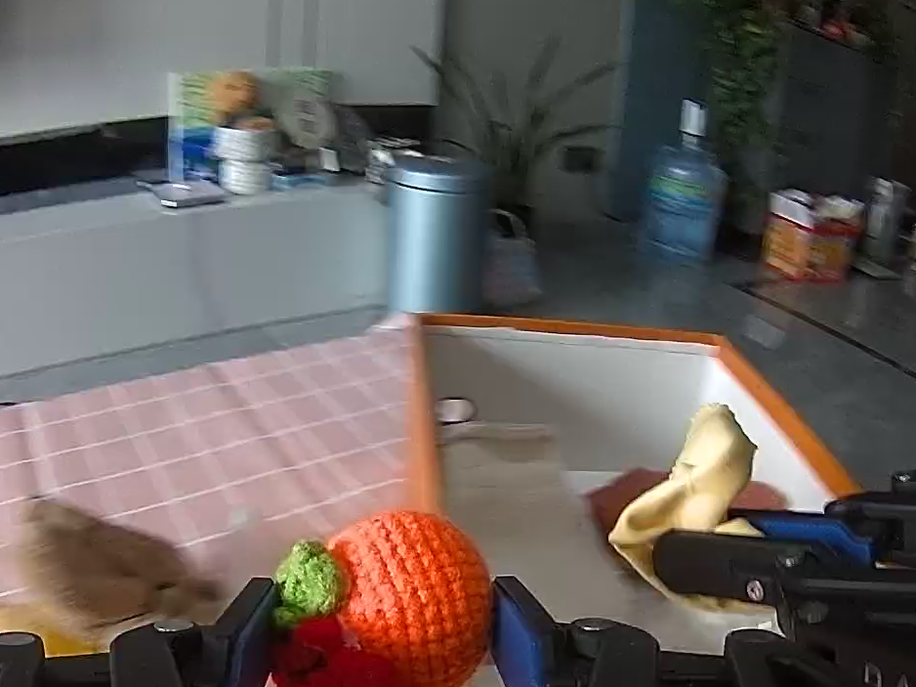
After exchanging the two side halves of this picture, would the left half contain the brown plush? No.
A pointer held at the brown plush should indicate the orange crocheted fruit at column 413, row 596. Which way in the image does it aim horizontally, left or right? Right.
